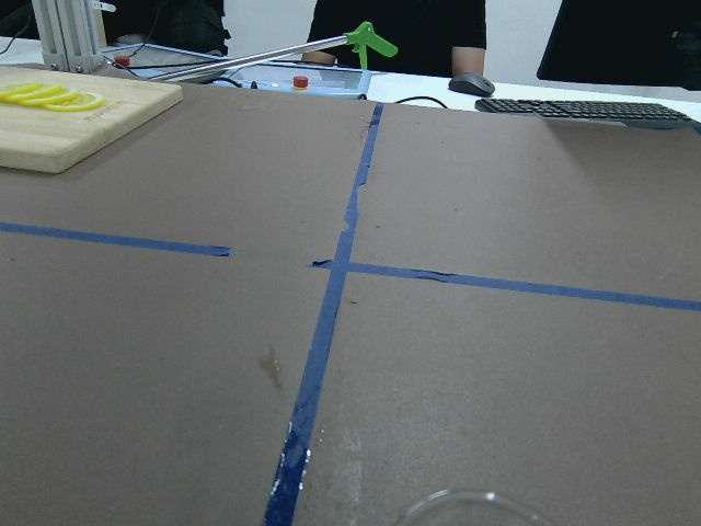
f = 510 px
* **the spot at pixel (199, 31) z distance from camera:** 142 centimetres
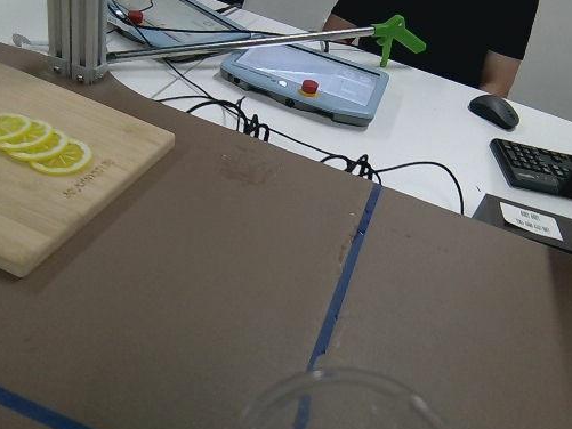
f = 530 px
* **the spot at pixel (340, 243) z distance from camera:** 54 centimetres
